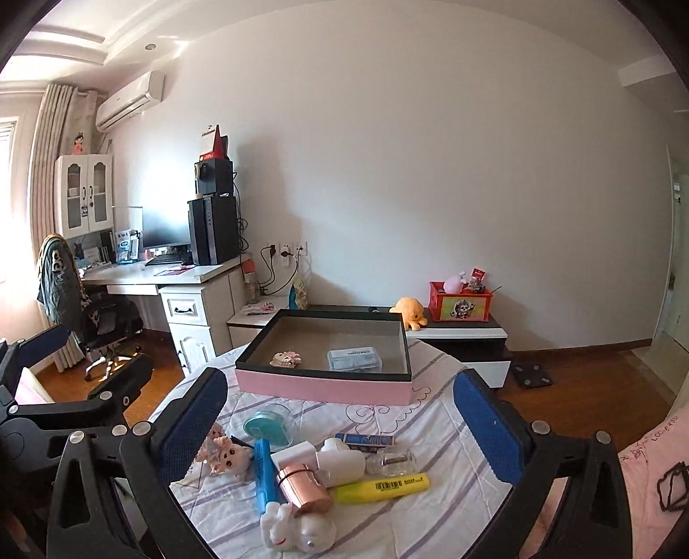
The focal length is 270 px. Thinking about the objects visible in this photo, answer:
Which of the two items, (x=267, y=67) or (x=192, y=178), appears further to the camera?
(x=192, y=178)

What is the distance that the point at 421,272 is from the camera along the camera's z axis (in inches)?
60.68

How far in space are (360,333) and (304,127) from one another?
133.8 centimetres

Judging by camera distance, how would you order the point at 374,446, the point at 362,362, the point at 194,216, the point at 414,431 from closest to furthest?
the point at 374,446 → the point at 414,431 → the point at 362,362 → the point at 194,216

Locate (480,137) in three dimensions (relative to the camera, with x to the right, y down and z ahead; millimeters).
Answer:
(805, -852, 1303)

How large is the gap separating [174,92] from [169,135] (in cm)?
39.2

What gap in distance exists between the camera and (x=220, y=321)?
1.292 meters

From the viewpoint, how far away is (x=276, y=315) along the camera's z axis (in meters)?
0.590

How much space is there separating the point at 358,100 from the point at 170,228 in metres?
1.413

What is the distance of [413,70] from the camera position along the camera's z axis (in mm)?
1244

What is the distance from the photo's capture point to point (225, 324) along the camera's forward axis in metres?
1.335

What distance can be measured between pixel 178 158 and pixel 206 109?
1.330 ft

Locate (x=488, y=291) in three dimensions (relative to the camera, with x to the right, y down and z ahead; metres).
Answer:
(0.810, 0.058, 1.376)

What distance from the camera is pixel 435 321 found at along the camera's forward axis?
54.30 inches

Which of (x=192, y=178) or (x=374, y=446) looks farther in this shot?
(x=192, y=178)

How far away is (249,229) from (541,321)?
6.716 ft

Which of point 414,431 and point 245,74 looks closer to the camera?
point 414,431

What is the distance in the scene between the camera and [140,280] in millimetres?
1188

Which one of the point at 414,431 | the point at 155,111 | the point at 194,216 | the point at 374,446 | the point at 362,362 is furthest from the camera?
the point at 155,111

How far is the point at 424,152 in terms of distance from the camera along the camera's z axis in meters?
1.377

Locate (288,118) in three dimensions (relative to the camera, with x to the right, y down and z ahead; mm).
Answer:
(-332, -982, 1409)

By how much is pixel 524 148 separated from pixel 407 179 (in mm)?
829

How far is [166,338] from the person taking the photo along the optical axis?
1.957 meters
